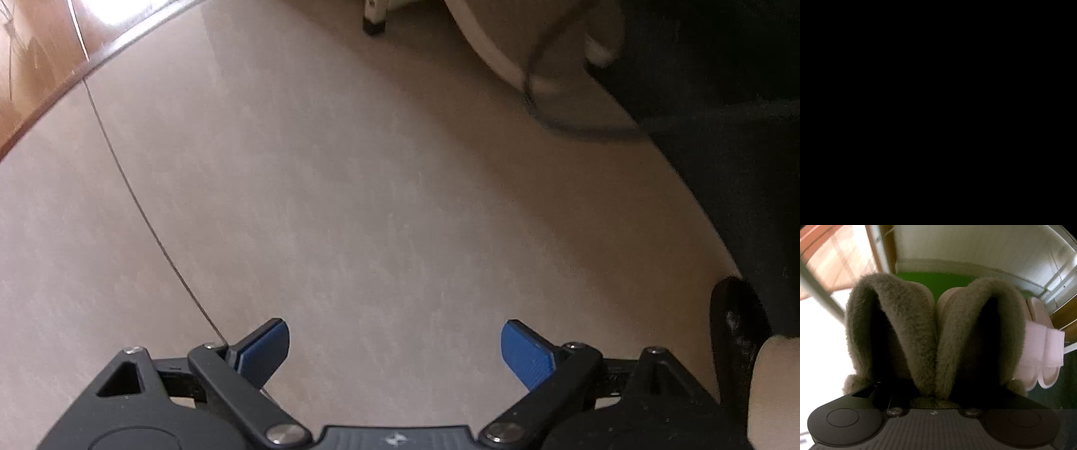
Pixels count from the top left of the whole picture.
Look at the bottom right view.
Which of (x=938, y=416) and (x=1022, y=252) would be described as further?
(x=1022, y=252)

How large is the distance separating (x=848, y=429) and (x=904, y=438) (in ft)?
0.080

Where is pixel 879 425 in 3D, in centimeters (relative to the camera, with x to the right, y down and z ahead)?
(-2.3, 3.5, 4.4)

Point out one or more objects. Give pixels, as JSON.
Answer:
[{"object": "green shelf", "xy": [931, 282]}]

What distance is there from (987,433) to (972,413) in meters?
0.015

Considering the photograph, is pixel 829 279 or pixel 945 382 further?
pixel 829 279

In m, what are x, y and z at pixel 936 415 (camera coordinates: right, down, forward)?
(0.001, 0.033, 0.055)

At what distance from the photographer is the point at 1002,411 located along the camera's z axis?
52mm

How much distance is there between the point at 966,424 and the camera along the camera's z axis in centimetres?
4.7

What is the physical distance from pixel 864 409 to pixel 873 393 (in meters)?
0.018

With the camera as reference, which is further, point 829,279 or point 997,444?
point 829,279

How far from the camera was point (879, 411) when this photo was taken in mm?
54

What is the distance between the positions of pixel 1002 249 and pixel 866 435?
0.594 meters

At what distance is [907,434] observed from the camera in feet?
0.136

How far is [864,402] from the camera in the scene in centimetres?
5.9

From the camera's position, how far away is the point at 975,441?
3.7cm

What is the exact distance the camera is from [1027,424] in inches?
1.52

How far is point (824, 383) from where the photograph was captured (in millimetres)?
282
